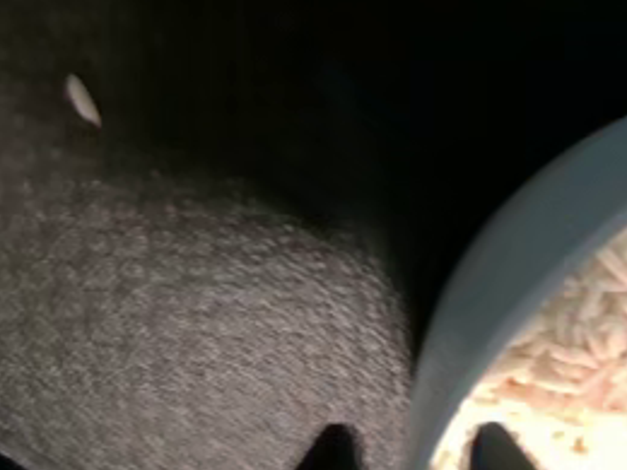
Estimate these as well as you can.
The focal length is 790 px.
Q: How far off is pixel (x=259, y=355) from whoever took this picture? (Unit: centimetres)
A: about 12.6 cm
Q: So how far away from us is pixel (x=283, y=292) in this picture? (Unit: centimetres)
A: about 12.2 cm
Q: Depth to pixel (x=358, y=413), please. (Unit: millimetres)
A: about 131 mm
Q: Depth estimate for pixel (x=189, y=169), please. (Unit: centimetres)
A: about 11.4 cm
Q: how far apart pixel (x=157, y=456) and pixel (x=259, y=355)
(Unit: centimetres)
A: about 2.5 cm
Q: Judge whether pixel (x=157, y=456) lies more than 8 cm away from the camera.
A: yes
